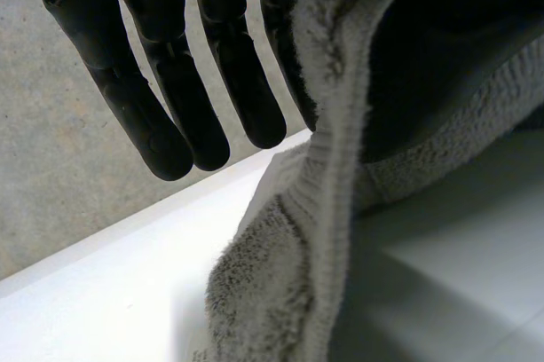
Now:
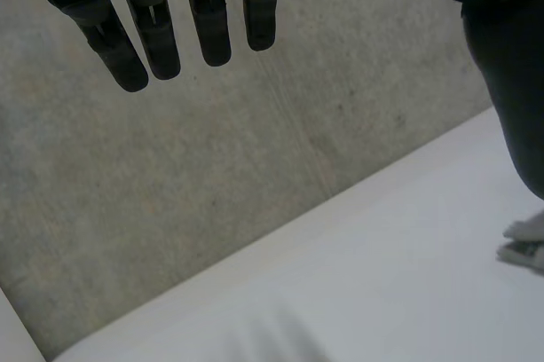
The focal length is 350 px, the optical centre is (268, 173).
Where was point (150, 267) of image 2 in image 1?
[71, 209]
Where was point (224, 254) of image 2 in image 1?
[156, 198]
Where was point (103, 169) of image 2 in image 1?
[12, 97]
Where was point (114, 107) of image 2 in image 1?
[23, 26]
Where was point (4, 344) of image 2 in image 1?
out of view
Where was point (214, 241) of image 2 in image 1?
[144, 184]
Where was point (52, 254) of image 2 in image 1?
out of view
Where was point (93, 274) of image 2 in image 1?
[5, 215]
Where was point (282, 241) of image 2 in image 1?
[213, 184]
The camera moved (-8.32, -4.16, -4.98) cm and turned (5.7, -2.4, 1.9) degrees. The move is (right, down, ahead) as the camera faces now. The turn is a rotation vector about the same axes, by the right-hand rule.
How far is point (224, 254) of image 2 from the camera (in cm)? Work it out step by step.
Match in image 1: (156, 198)
Lens distortion: small
Corrected for the turn = (156, 198) rotated by (-5.7, 2.4, -1.9) degrees = (172, 236)
Shift in x = 172 - 224 = -52 px
Pixels from centre = 172 - 268 = -96 px
Depth = (focal length · move right - pixels from centre · move ahead) / shift = (350 · (-8.32) - (-96) · (-4.98)) / (-52) = (-2912 - 478.08) / (-52) = -3390.08 / (-52) = 65.2 cm
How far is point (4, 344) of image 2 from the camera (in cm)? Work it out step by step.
Match in image 1: out of view, so can't triangulate
Depth ≈ 49.5 cm
